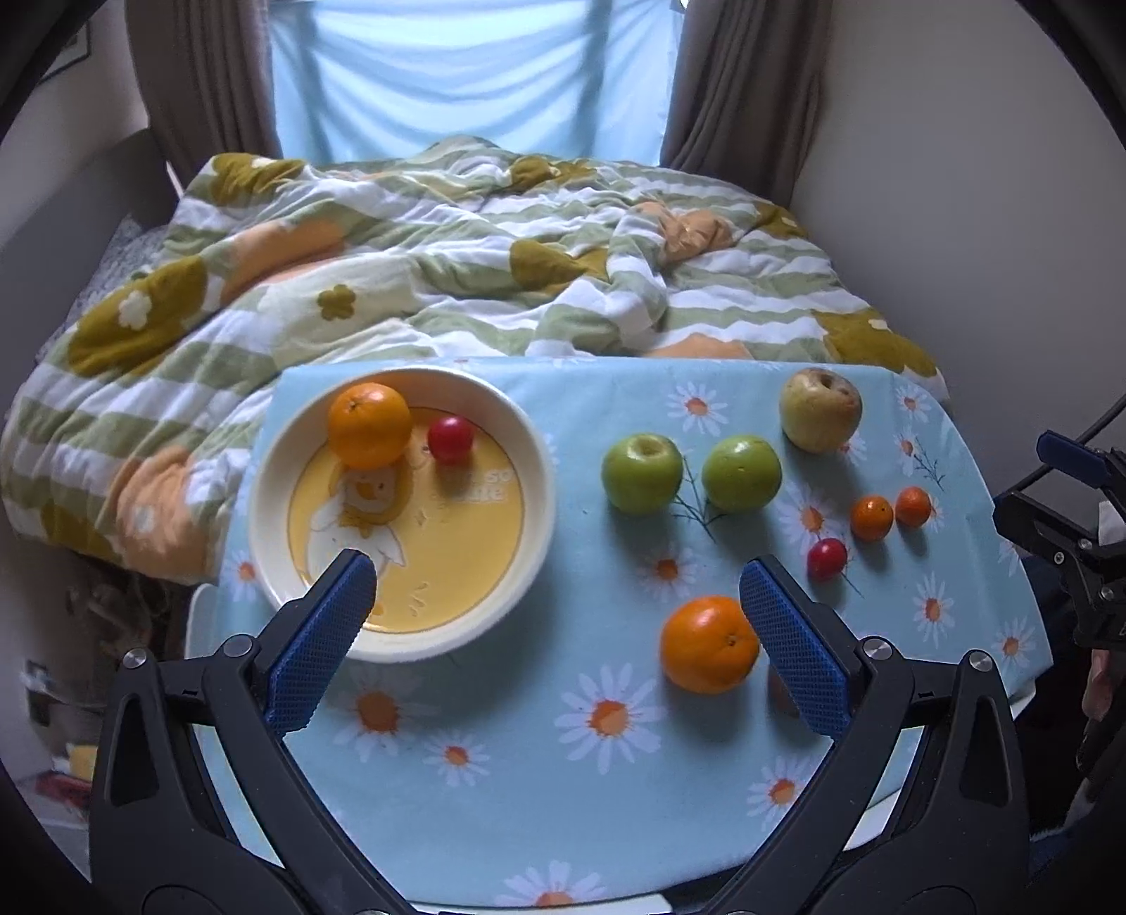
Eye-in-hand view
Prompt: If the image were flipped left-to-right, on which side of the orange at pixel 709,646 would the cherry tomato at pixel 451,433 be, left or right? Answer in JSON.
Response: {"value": "right"}

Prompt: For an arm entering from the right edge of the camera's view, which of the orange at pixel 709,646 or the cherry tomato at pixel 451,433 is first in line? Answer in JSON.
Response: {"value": "the orange"}

